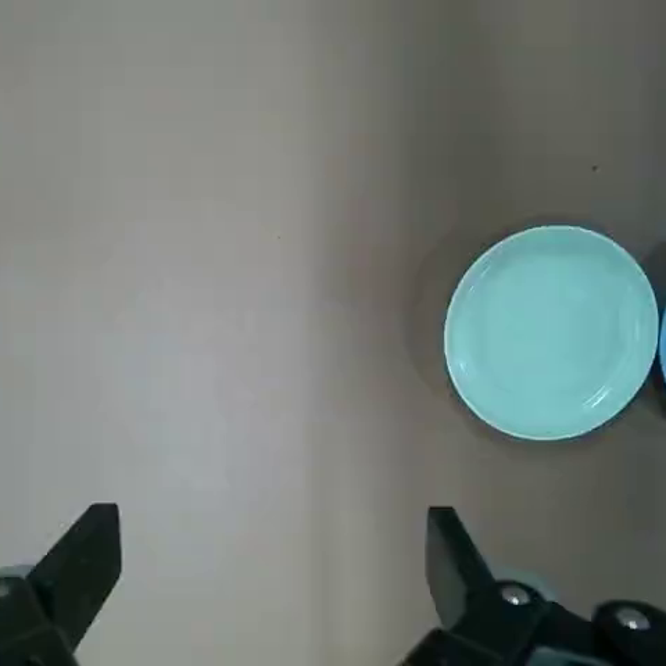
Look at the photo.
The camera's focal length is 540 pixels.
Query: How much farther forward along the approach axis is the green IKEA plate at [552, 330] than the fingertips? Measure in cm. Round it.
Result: 36 centimetres.
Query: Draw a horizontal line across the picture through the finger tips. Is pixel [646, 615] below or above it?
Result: Below.
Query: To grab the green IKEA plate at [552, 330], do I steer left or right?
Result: Right.
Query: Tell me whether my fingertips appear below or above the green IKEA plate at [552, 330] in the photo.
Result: Below.
